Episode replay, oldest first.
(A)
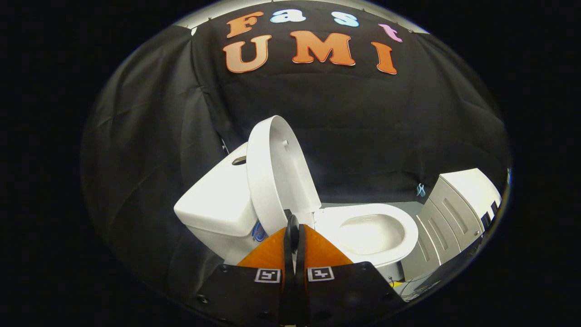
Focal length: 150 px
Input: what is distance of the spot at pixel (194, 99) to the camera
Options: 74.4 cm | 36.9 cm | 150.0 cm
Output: 74.4 cm
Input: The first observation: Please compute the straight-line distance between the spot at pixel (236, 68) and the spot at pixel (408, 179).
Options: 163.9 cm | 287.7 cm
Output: 163.9 cm
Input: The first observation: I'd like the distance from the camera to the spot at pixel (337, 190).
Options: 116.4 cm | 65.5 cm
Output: 116.4 cm
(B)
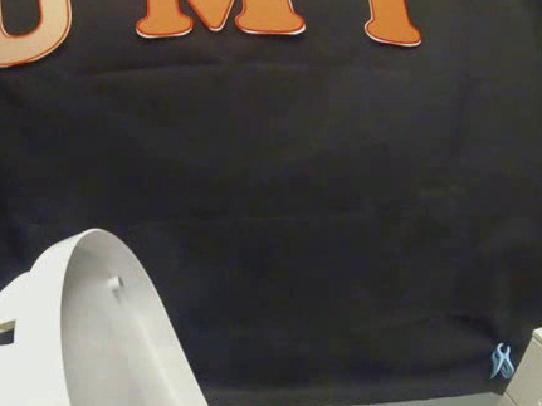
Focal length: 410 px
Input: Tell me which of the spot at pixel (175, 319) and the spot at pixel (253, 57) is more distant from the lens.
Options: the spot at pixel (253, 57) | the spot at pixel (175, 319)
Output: the spot at pixel (175, 319)
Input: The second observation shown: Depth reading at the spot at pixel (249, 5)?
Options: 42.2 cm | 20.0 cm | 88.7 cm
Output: 88.7 cm
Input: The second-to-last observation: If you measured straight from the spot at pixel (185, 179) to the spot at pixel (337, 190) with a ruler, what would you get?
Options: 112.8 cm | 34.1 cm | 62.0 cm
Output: 112.8 cm
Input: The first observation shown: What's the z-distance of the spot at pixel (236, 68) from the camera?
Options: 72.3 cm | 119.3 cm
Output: 72.3 cm
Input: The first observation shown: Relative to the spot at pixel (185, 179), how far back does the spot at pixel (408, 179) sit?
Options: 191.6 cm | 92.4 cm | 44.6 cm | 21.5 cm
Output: 21.5 cm
